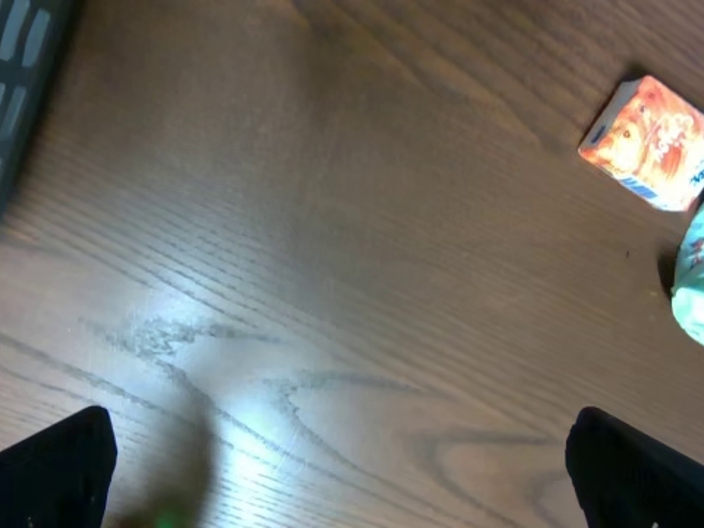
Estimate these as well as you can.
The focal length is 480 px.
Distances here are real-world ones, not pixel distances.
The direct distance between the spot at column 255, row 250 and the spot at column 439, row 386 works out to 0.157 m.
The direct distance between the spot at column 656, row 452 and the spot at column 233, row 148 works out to 0.255 m.
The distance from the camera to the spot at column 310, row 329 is 0.310 m.
